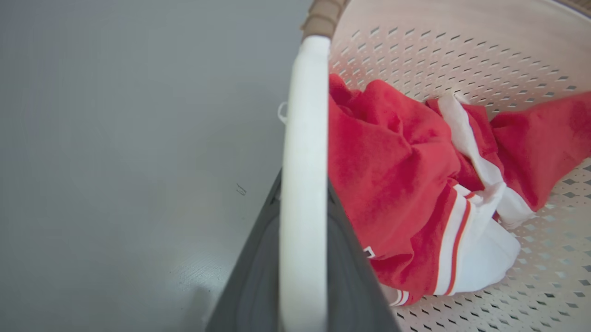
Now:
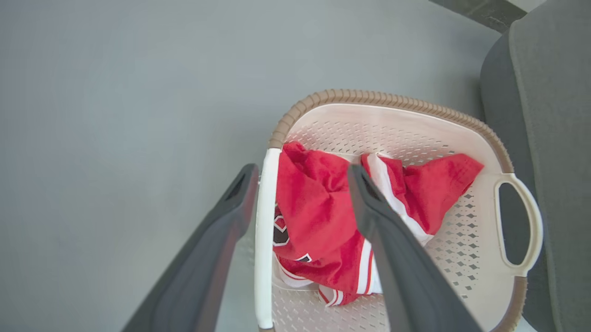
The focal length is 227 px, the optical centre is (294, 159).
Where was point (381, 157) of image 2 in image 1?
[459, 101]
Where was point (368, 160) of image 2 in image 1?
[440, 106]
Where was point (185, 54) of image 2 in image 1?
out of view
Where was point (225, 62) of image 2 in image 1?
out of view
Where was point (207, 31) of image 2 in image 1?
out of view
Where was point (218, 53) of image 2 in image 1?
out of view
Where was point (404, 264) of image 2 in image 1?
on the gripper
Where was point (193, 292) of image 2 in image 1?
on the gripper
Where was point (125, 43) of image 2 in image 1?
out of view
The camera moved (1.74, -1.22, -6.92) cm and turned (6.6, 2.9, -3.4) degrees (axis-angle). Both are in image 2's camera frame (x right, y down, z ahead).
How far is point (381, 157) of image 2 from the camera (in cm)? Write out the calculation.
Match in image 1: (459, 101)
Lens distortion: small
With the camera's turn undone = (459, 101) rotated by (-6.6, -2.9, 3.4) degrees = (441, 139)
Shift in x = 441 − 381 = 60 px
Pixels from centre = 441 − 294 = 147 px
Depth = (focal length × move right − pixels from centre × move ahead) ÷ shift = (227 × 1.74 − 147 × (-6.92)) ÷ 60 = (394.98 − (-1017.24)) ÷ 60 = 1412.22 ÷ 60 = 23.5 cm
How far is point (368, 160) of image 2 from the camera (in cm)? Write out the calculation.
Match in image 1: (440, 106)
Lens distortion: small
With the camera's turn undone = (440, 106) rotated by (-6.6, -2.9, 3.4) degrees = (424, 142)
Shift in x = 424 − 368 = 56 px
Pixels from centre = 424 − 294 = 130 px
Depth = (focal length × move right − pixels from centre × move ahead) ÷ shift = (227 × 1.74 − 130 × (-6.92)) ÷ 56 = (394.98 − (-899.6)) ÷ 56 = 1294.58 ÷ 56 = 23.1 cm
